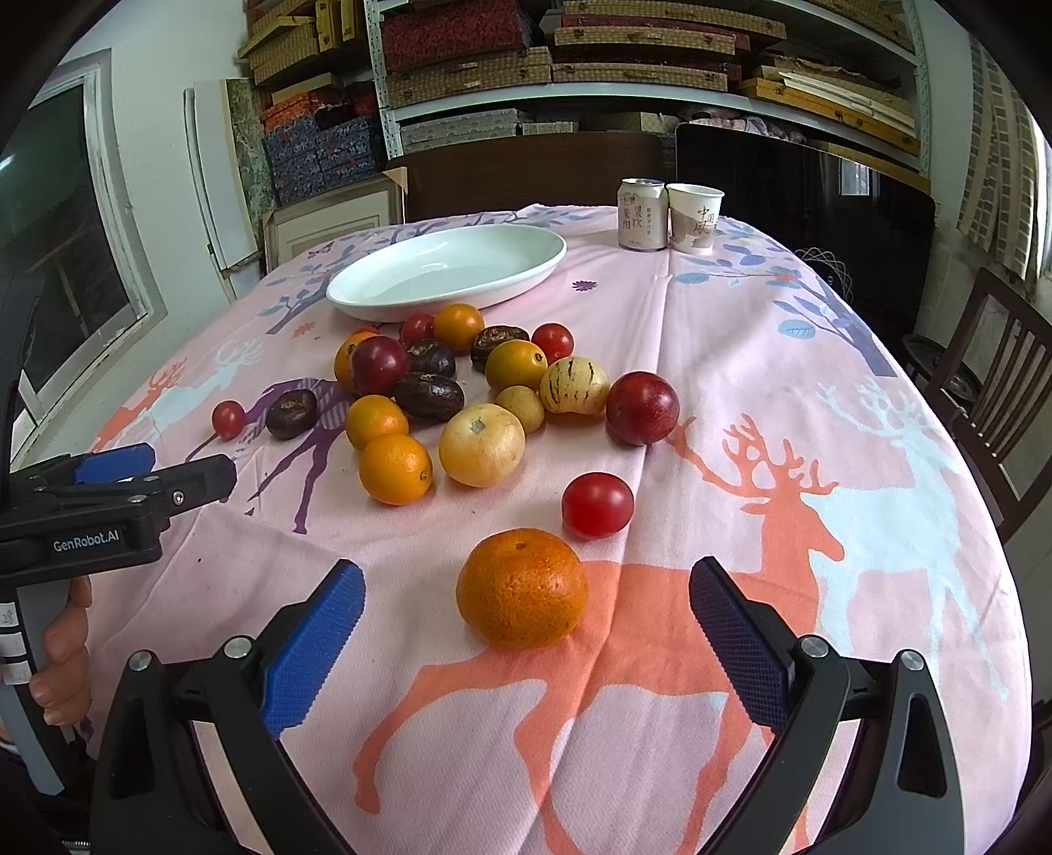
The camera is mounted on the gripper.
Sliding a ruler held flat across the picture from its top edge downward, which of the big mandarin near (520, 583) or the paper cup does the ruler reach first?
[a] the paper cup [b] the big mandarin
a
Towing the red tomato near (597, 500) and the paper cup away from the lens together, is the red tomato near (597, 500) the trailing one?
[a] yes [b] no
a
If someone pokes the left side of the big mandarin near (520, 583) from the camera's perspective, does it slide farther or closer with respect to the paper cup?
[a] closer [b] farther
a
